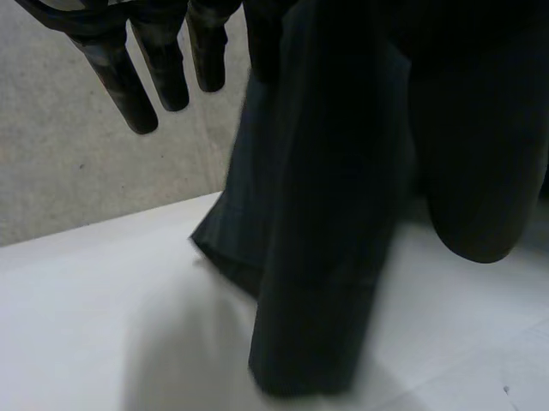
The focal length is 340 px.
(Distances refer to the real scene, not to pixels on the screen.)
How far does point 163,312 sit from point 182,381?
0.244 ft

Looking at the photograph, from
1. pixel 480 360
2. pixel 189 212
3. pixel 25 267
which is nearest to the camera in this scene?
pixel 480 360

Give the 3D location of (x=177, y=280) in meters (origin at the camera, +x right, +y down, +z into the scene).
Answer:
(-0.084, 0.062, 0.290)

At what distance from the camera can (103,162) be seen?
1.877ft

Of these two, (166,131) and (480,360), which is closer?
(480,360)

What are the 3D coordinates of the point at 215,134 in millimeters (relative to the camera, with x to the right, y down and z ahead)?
(-111, -138, 630)

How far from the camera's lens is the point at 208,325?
0.222 meters

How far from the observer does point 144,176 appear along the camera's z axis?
23.63 inches

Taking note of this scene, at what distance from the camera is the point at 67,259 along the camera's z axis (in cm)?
39.7

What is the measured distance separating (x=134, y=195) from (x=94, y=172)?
74 mm

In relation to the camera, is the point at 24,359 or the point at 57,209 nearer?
the point at 24,359

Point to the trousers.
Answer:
[342, 214]

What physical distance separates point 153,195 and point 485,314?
0.540 meters

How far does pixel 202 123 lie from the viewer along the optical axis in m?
0.618

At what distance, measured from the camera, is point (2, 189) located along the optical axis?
20.83 inches

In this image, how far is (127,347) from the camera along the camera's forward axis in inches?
8.35

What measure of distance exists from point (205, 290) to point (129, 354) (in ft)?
0.245

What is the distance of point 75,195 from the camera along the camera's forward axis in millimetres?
568
